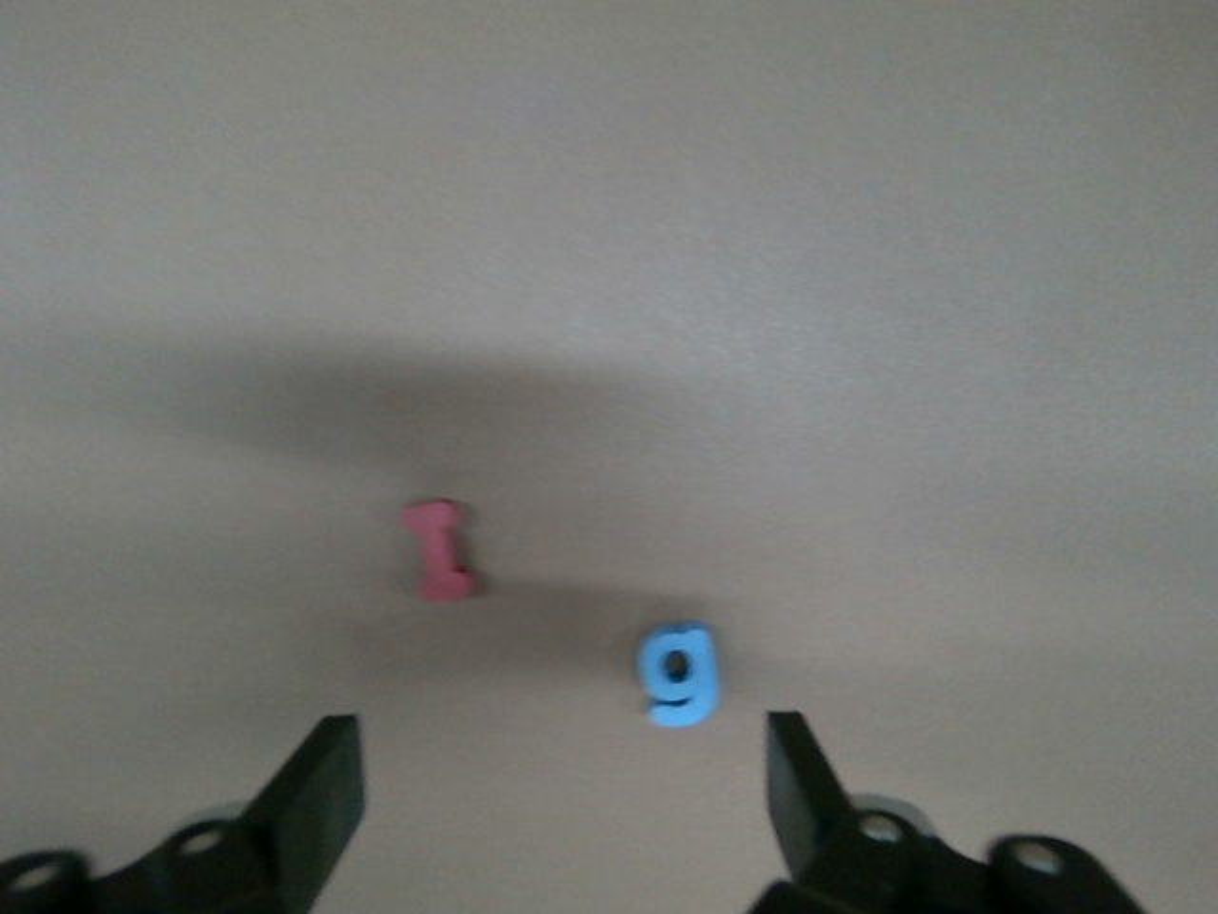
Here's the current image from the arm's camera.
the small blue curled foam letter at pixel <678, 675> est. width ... 0.025 metres
